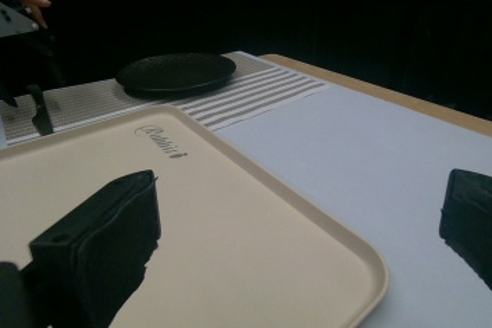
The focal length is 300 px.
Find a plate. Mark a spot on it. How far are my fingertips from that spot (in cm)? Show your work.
Where the fingertips would meet: at (295, 184), depth ≈ 11.2 cm
Plate: at (173, 72), depth ≈ 53.6 cm
Ahead = object depth − fingertip depth = 53.6 − 11.2 = 42.4 cm
Right of the fingertips ≈ -18.4 cm
Down from the fingertips ≈ -16.7 cm
Distance = √(ahead² + right² + down²) = √(42.4² + (-18.4)² + (-16.7)²) = 49.1 cm
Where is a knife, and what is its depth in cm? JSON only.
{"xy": [42, 121], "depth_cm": 41.4}
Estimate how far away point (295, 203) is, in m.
0.264
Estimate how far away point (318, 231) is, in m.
0.242
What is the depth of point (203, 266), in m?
0.218
